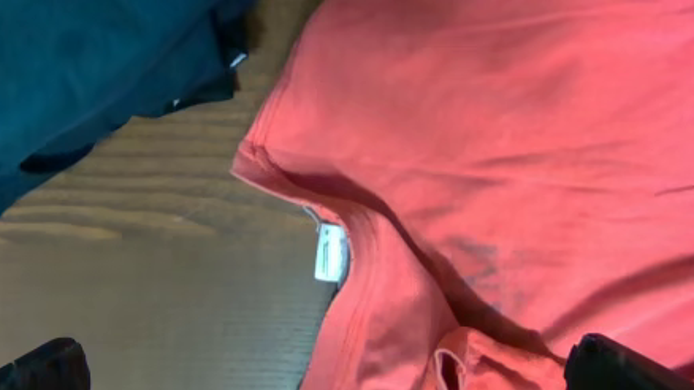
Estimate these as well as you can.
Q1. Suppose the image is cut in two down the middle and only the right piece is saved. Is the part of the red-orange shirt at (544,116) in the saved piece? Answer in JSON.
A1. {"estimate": "yes"}

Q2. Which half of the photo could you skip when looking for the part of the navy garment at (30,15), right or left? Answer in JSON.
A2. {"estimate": "right"}

